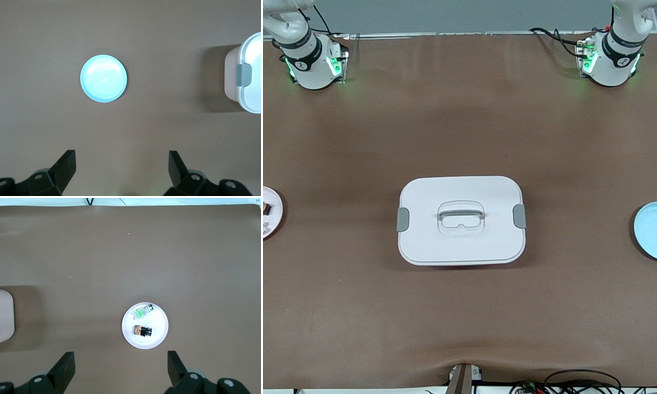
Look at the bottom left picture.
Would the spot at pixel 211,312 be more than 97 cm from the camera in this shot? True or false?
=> False.
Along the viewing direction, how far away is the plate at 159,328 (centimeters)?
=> The plate at 159,328 sits about 63.9 cm away.
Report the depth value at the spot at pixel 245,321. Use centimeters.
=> 65.6 cm from the camera.
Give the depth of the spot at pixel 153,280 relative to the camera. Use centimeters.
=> I'd estimate 64.5 cm.
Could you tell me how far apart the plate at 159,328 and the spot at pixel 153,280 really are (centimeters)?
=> Approximately 19.9 cm.
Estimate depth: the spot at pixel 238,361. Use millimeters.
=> It's roughly 653 mm from the lens.
